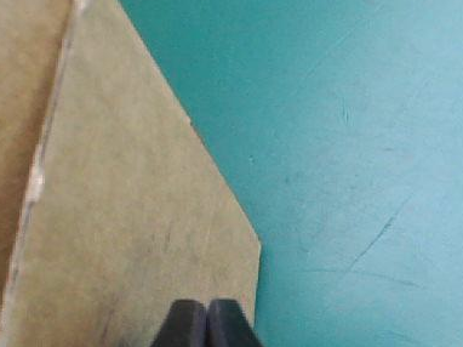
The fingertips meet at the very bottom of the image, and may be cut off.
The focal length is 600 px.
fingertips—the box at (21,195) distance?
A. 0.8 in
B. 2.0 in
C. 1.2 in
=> B.
